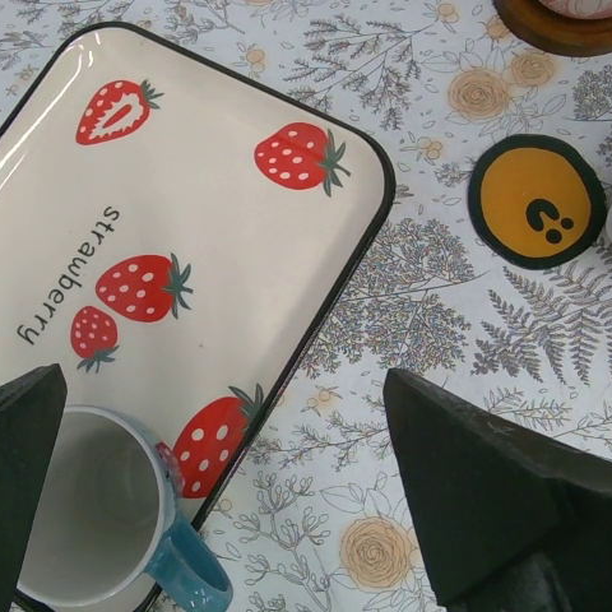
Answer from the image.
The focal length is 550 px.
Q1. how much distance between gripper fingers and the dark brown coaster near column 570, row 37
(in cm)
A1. My estimate: 36.9 cm.

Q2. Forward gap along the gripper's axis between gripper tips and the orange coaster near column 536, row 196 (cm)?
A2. About 19.8 cm.

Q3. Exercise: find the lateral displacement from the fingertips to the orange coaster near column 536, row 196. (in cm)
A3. Something like 19.7 cm right.

